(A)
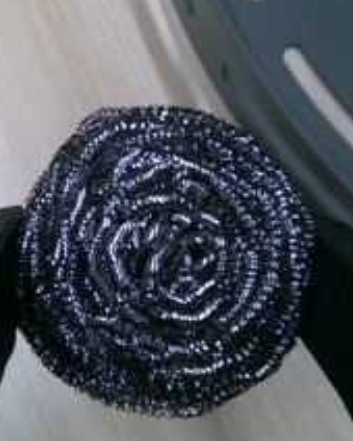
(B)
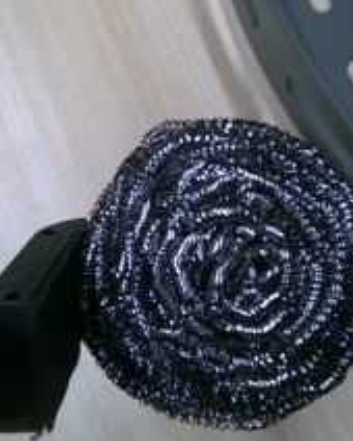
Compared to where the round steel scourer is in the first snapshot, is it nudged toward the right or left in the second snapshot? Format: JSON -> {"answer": "right"}
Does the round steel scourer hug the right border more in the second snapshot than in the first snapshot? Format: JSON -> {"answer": "yes"}
